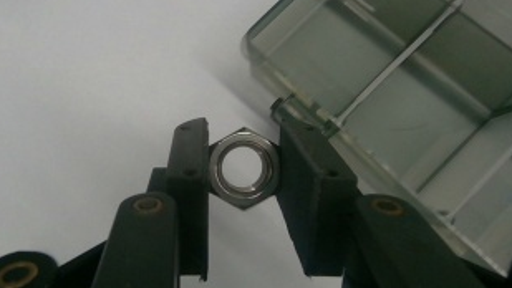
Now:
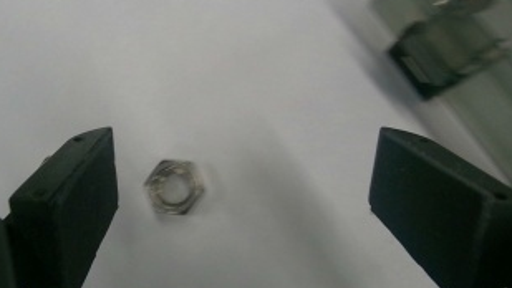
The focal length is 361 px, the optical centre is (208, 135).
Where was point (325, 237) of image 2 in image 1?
out of view
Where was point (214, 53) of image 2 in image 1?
[130, 146]
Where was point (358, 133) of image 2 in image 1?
hidden
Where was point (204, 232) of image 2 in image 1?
out of view
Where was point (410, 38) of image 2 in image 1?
[278, 112]
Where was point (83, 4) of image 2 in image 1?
[11, 125]
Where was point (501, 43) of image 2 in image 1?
[335, 119]
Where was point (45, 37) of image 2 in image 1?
out of view
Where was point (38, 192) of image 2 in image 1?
on the gripper
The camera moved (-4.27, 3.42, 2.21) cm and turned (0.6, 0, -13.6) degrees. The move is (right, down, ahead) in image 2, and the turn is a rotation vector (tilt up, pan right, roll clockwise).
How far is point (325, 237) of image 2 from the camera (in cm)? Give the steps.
Same point in image 1: out of view, so can't triangulate
Depth ≈ 14.0 cm
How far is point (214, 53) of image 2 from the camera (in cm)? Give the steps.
Same point in image 1: (130, 146)
Lens distortion: small
Corrected for the turn = (130, 146) rotated by (-0.6, 0, 13.6) degrees = (129, 131)
Parallax in x = 129 − 214 = -85 px
Pixels from centre = 129 − 208 = -79 px
Depth = (focal length × move right − pixels from centre × move ahead) ÷ parallax = (361 × (-4.27) − (-79) × 2.21) ÷ (-85) = (-1541.47 − (-174.59)) ÷ (-85) = -1366.88 ÷ (-85) = 16.1 cm
